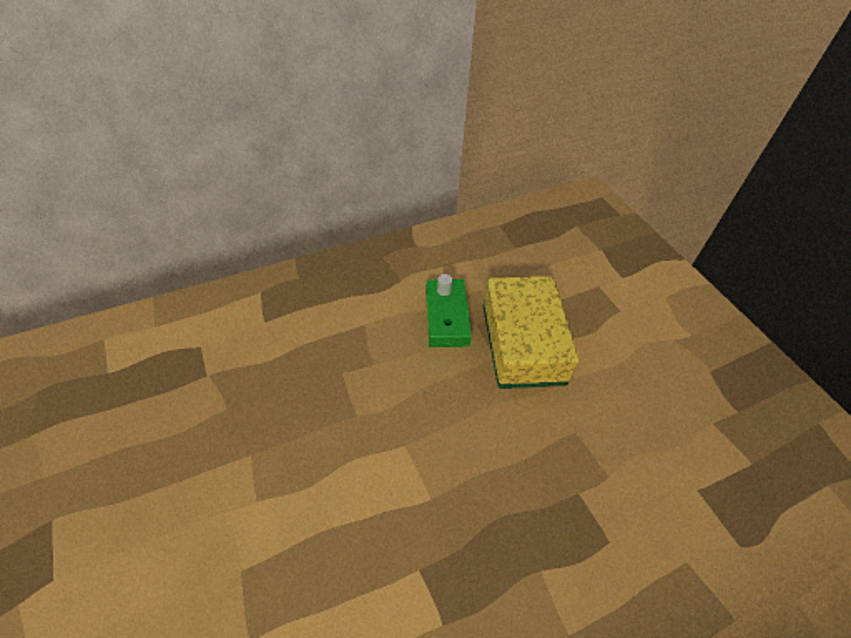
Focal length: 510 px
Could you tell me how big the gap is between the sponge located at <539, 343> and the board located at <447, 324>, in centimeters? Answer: 1.6 centimetres
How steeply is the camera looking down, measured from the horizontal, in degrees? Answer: 51 deg
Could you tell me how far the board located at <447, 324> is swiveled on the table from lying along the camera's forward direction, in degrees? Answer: 5 deg
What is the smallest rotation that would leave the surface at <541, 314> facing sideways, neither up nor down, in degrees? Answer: 90 deg
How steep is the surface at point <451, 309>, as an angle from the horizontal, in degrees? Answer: 0 deg
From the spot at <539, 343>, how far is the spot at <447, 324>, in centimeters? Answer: 8.3 centimetres
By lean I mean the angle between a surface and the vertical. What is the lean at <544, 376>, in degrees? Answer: 0 deg
